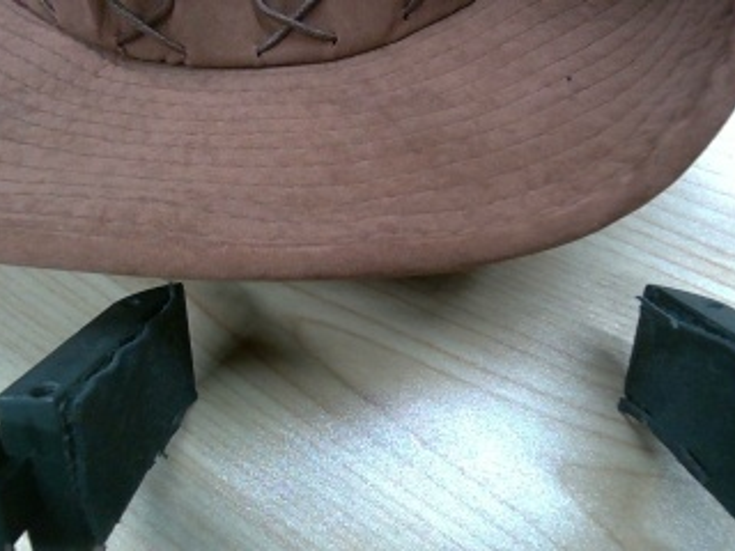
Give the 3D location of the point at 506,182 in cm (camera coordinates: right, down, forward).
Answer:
(2.4, -1.6, 8.8)

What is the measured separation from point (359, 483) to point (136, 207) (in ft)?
0.208

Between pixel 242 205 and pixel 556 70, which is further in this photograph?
pixel 556 70

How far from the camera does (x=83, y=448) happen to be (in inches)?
2.34

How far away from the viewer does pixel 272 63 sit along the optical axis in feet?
0.438

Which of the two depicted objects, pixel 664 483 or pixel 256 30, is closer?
pixel 664 483

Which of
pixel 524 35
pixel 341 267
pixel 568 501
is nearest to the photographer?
pixel 341 267

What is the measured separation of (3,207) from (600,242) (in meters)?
0.121

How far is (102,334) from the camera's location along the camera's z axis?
0.070m

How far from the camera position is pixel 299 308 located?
11.3 cm

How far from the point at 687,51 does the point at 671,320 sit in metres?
0.052

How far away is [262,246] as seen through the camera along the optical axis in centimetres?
6.7

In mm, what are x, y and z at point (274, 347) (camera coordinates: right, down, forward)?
(-20, 16, 108)

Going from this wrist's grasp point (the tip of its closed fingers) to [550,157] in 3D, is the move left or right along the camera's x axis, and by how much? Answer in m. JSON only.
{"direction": "right", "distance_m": 0.026}

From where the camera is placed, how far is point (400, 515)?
93mm

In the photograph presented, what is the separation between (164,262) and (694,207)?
0.128 m

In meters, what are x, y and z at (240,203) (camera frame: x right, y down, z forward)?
(-0.022, -0.012, 0.086)

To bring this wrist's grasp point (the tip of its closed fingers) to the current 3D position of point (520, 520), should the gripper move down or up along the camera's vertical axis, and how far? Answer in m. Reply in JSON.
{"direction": "down", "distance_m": 0.039}

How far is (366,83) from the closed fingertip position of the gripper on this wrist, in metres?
0.057

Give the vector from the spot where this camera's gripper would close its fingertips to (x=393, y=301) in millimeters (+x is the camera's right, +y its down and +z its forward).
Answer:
(-2, 0, 1)

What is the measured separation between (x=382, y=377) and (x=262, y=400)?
2.5 centimetres

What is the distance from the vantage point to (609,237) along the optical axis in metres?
0.122

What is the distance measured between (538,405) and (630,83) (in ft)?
0.227

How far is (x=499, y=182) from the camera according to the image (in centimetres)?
8.9

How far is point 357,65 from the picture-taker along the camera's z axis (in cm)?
13.3

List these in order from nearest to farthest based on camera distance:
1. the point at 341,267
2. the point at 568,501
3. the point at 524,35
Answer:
the point at 341,267
the point at 568,501
the point at 524,35
